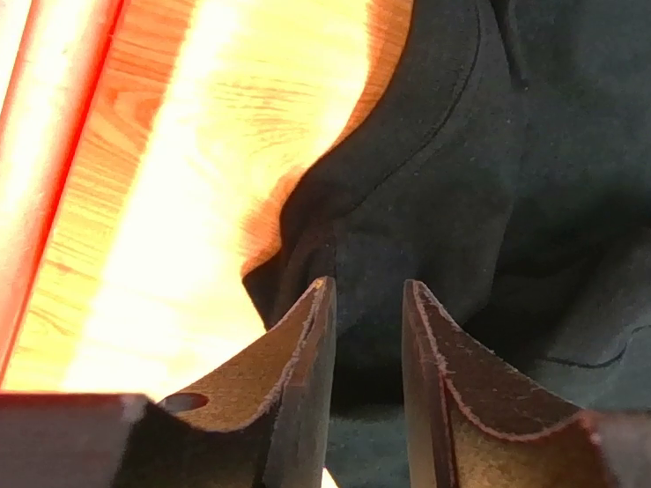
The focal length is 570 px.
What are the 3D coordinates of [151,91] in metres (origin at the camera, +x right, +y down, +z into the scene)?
(-0.054, -0.048, 0.183)

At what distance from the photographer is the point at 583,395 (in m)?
0.246

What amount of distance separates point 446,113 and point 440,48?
2.2 cm

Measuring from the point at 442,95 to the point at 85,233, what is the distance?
5.14 inches

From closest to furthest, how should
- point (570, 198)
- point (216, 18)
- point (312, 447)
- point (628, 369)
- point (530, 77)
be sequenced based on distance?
point (312, 447), point (216, 18), point (530, 77), point (570, 198), point (628, 369)

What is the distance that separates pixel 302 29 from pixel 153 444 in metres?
0.166

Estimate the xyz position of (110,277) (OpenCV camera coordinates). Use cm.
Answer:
(-7.5, 1.2, 20.8)

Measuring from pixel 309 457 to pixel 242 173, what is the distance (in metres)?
0.123

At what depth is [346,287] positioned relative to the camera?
0.211m

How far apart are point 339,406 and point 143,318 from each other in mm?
79

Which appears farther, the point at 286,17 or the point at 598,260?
the point at 598,260

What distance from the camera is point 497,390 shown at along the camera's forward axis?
79 mm

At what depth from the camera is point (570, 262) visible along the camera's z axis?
23.6 centimetres

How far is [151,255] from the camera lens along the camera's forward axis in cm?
20.6

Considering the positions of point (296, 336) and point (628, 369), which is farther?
point (628, 369)

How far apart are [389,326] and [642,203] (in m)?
0.120

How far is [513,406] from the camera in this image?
0.073 metres

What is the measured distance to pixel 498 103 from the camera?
20.2 centimetres

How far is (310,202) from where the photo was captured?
0.205 meters

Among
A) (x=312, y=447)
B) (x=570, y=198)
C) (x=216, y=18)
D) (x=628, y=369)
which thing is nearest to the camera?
(x=312, y=447)

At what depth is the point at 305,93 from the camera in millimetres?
191

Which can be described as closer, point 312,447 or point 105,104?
point 312,447

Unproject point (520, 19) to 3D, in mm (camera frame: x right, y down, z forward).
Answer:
(68, -79, 192)
